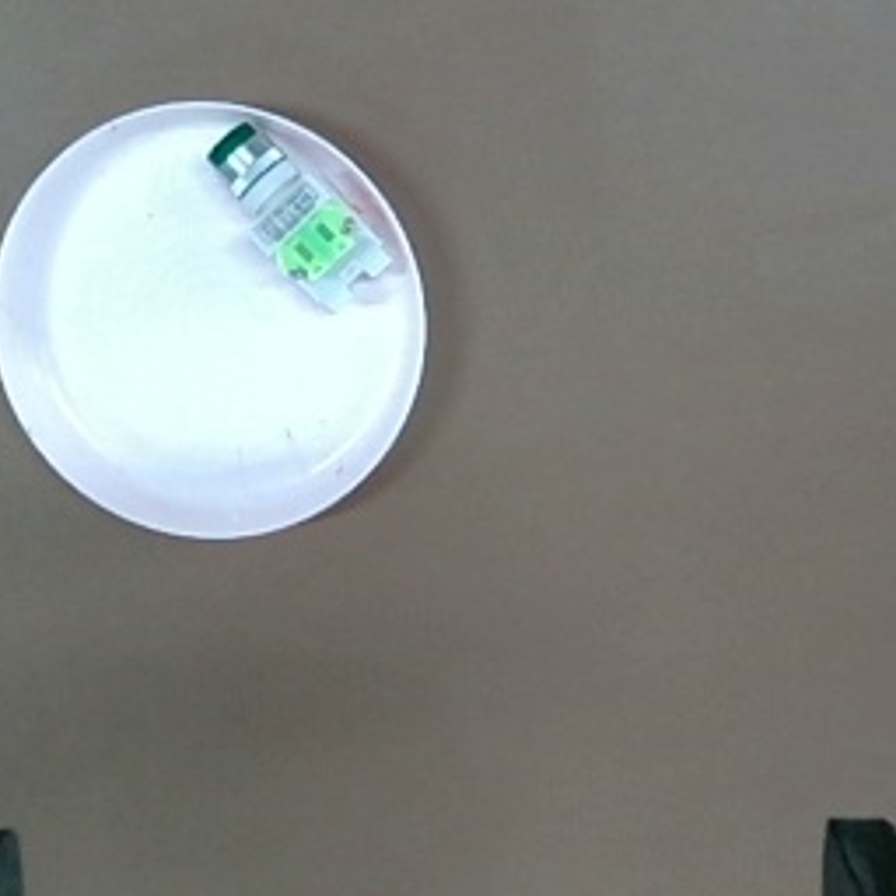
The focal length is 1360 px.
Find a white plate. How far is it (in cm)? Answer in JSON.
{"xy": [194, 393], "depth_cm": 59.0}
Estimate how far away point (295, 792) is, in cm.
61.5
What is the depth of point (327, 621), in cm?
60.2
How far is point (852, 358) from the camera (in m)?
0.574
